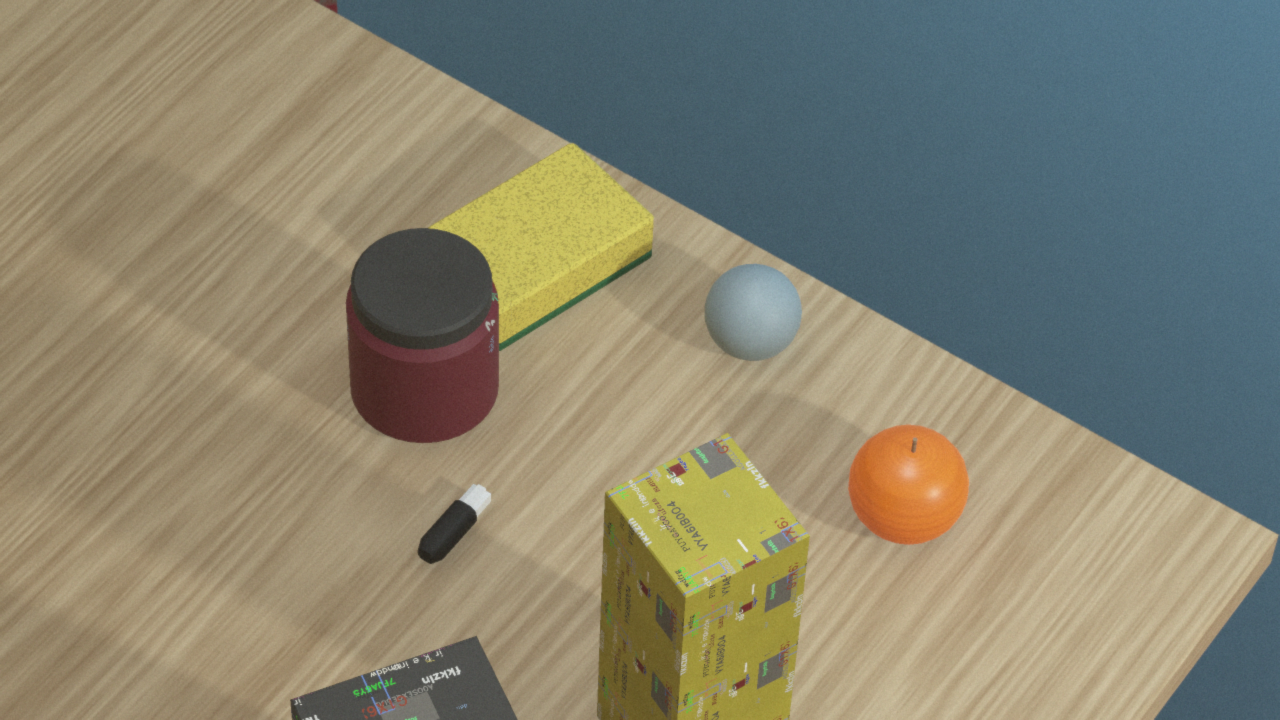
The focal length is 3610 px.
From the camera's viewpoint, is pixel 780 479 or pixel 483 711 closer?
pixel 483 711

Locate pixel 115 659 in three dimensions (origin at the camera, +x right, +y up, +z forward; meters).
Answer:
(-0.272, -0.155, 1.869)

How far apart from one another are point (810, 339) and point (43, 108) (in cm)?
47.3

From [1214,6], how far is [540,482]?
563mm

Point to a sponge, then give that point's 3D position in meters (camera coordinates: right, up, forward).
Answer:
(553, 237), at (-0.048, 0.068, 2.012)

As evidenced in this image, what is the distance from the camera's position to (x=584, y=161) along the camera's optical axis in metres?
2.048

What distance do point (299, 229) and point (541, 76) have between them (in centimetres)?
66.5

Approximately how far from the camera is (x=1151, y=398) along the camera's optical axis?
2.505 m

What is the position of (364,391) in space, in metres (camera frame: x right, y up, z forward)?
(-0.148, -0.017, 1.943)

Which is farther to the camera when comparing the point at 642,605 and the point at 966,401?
the point at 966,401

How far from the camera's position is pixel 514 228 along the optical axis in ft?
6.610

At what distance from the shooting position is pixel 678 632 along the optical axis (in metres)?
1.695

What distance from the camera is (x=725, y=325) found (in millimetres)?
1972

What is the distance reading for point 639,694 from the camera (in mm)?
1781

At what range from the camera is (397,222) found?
2061 mm

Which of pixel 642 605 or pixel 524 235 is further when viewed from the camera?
pixel 524 235

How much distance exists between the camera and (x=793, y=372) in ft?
6.566

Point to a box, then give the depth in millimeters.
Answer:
[699, 592], 1671 millimeters

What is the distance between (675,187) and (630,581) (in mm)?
989
